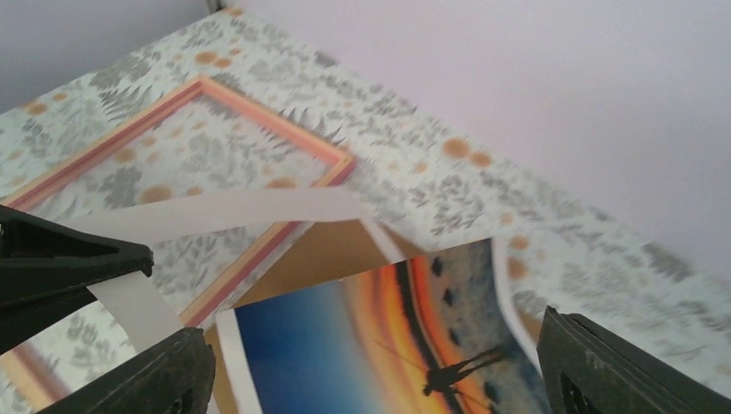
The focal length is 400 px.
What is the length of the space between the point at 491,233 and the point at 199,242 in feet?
1.22

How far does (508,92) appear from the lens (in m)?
0.51

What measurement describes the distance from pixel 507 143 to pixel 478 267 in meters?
0.21

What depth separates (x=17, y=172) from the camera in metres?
0.58

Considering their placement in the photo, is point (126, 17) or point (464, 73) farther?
point (126, 17)

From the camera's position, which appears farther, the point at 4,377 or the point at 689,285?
the point at 689,285

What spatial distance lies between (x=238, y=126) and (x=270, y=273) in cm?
27.2

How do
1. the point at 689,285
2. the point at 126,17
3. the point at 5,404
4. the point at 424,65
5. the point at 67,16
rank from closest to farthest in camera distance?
1. the point at 5,404
2. the point at 689,285
3. the point at 424,65
4. the point at 67,16
5. the point at 126,17

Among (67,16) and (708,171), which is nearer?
(708,171)

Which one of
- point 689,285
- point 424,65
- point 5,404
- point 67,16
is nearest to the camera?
point 5,404

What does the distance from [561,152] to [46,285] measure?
52.7cm

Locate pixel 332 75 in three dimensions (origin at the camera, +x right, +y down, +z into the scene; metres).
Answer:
(-0.058, -0.233, 0.699)

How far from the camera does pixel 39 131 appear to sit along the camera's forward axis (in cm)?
62.9

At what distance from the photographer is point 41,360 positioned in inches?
16.59

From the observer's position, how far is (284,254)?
0.49 meters

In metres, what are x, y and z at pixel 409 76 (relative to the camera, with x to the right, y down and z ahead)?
(0.069, -0.205, 0.620)

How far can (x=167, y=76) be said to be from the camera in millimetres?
706

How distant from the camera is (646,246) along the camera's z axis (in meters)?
0.49

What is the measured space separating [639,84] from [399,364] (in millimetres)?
364

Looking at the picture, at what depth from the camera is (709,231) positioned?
1.428 ft

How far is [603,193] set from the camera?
1.645 ft

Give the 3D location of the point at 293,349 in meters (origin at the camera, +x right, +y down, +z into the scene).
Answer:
(-0.063, 0.127, 0.351)

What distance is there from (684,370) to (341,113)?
0.54 metres
